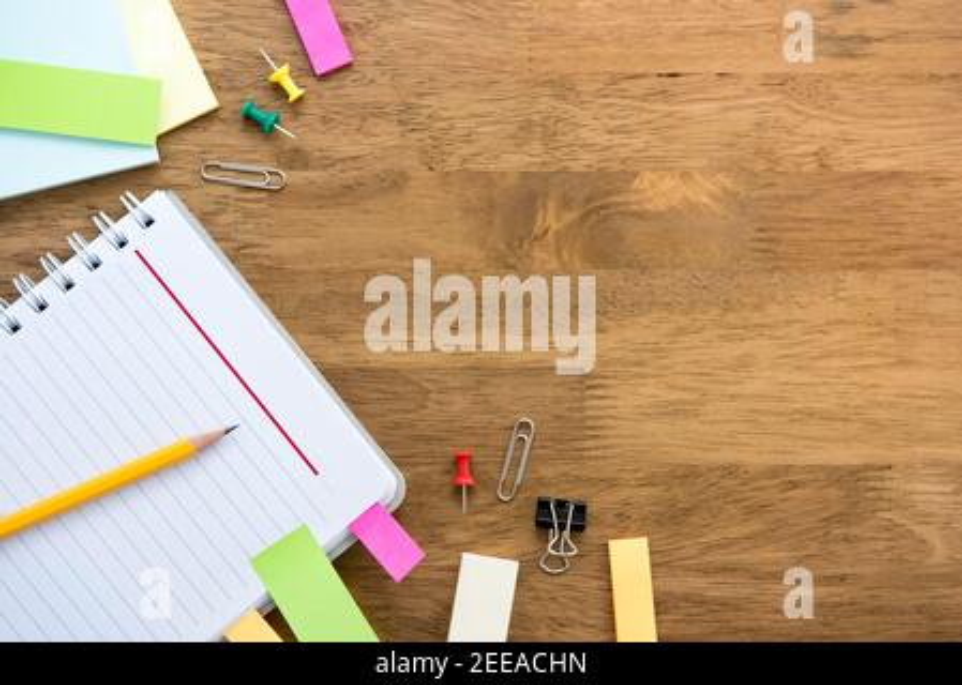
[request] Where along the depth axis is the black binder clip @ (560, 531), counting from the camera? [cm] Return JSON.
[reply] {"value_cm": 63.3}
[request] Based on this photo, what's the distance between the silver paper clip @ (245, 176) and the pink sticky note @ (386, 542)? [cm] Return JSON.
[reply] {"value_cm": 13.9}
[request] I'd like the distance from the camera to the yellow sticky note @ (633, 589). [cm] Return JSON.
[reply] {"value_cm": 63.2}
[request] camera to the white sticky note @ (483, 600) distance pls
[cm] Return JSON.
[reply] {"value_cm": 63.0}
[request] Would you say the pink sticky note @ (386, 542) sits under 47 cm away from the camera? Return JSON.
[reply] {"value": false}
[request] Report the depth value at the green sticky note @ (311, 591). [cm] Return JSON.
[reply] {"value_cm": 62.3}
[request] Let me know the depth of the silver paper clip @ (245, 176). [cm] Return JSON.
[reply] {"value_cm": 63.6}
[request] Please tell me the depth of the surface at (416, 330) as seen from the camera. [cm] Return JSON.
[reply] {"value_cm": 63.7}
